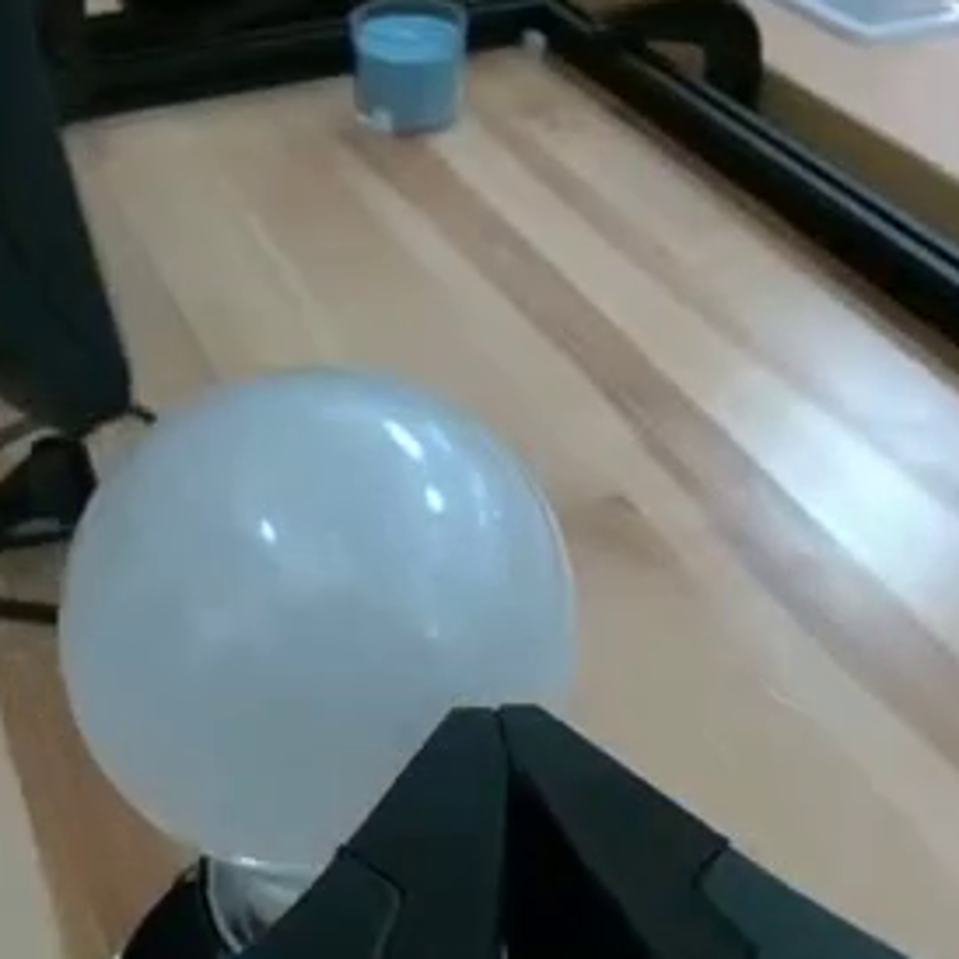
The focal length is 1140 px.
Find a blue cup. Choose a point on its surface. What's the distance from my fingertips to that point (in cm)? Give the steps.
Where the fingertips would meet: at (518, 752), depth ≈ 10.9 cm
Blue cup: at (404, 29), depth ≈ 49.7 cm
Forward = object depth − fingertip depth = 49.7 − 10.9 = 38.8 cm
Right of the fingertips ≈ -1.2 cm
Down from the fingertips ≈ -25.0 cm
Total distance = √(forward² + right² + down²) = √(38.8² + (-1.2)² + (-25.0)²) = 46.2 cm
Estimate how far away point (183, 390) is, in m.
0.370
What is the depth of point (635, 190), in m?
0.470
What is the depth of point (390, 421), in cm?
13.0
